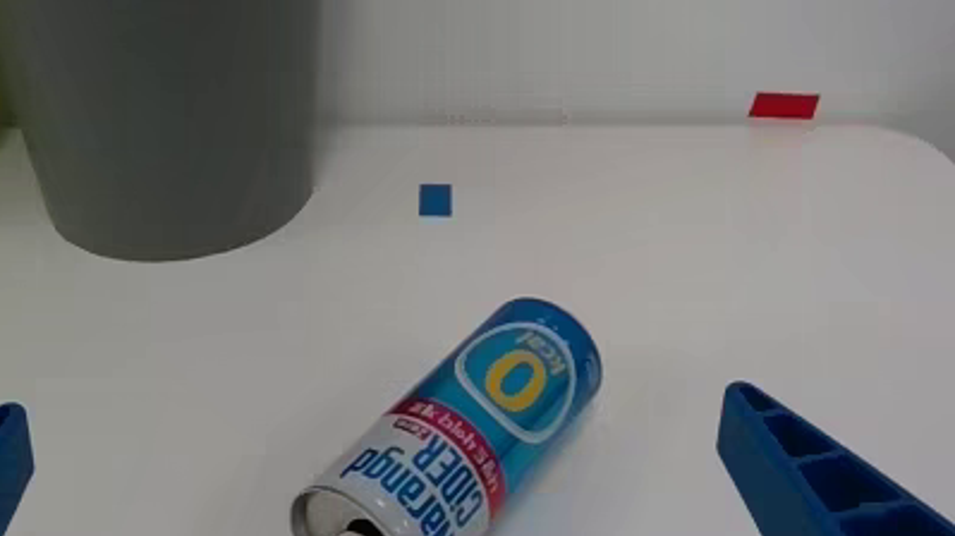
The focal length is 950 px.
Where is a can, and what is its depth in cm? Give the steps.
Position in the image: (446, 463)
Opposite edges: (398, 402), (504, 509)
Apparent size = √((504 − 398)² + (509 − 402)²) = 151 px
Physical size ≈ 5.1 cm
Distance from the camera = focal length × physical size / apparent size = 950 × 5.1 / 151 = 32.1 cm
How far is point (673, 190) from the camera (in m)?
0.566
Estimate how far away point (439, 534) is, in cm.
29.5
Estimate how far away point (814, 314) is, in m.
0.454
